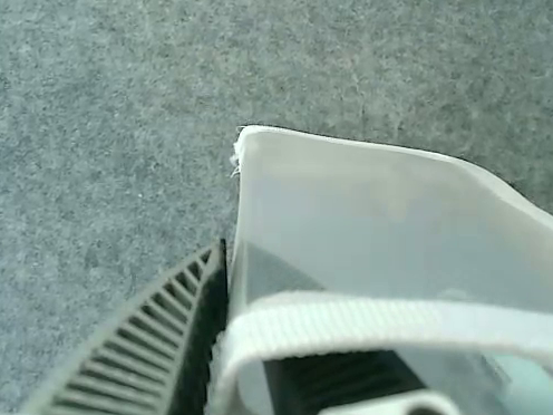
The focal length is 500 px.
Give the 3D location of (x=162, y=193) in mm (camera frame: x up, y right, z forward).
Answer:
(7, -60, 265)

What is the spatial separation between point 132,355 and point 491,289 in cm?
21.0

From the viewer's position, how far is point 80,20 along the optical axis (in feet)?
0.894

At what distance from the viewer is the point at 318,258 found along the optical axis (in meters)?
0.254

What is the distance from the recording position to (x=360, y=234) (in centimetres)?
25.6

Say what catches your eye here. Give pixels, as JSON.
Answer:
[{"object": "clear pouch", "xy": [370, 232]}]

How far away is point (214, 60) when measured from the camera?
0.272 meters

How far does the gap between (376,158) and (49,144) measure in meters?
0.171

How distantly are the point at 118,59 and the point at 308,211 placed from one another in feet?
0.429

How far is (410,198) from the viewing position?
258 mm

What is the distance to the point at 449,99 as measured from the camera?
271 mm

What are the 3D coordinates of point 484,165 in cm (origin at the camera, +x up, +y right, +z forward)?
(2.2, 11.0, 26.6)

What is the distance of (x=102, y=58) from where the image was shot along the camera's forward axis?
0.271 metres

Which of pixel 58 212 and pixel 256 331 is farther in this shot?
pixel 58 212

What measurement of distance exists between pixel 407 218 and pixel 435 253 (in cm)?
2.3

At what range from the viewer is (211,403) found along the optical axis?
0.346 ft

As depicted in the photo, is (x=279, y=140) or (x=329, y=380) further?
(x=279, y=140)

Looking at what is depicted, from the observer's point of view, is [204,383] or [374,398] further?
[204,383]
